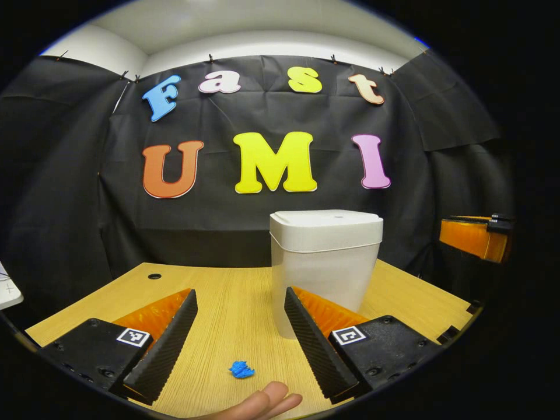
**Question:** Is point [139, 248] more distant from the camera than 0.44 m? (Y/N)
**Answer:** Y

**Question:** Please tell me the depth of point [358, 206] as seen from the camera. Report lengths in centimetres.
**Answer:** 79.8 cm, roughly.

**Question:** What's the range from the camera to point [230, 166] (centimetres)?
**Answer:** It's about 70.6 cm away.

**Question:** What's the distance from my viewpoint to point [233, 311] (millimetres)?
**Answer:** It's 379 mm away.

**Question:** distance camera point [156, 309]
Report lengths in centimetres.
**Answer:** Maybe 8.4 cm.

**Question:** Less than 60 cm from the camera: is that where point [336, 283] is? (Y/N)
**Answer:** Y

